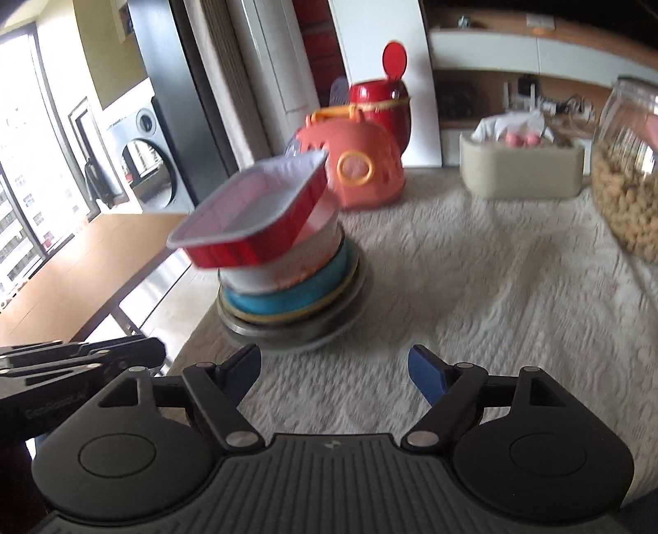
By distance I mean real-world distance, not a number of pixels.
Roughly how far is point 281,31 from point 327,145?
4.266 feet

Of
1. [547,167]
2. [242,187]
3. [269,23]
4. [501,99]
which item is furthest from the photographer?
[501,99]

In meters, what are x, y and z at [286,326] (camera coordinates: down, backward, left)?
(0.047, -0.281, 0.043)

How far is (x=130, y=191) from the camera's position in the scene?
6.114 feet

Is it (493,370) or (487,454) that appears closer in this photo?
(487,454)

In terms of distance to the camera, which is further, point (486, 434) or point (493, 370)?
point (493, 370)

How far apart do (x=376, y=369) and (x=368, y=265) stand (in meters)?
0.120

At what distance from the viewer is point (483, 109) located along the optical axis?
4.862 feet

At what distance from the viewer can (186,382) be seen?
7.7 centimetres

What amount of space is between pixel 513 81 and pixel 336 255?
6.196 feet

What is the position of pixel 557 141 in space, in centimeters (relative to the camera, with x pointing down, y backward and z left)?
(-23.1, -38.0, -38.2)

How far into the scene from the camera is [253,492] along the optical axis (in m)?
0.041

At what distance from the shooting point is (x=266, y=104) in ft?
4.832

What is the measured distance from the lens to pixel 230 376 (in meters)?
0.096

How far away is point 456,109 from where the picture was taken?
4.745ft

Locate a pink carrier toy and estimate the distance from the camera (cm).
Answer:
[358,164], 46.8 cm

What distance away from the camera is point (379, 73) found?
130.7 cm

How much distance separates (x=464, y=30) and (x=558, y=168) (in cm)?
124.8

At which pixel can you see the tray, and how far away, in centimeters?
[255,214], 32.5 centimeters
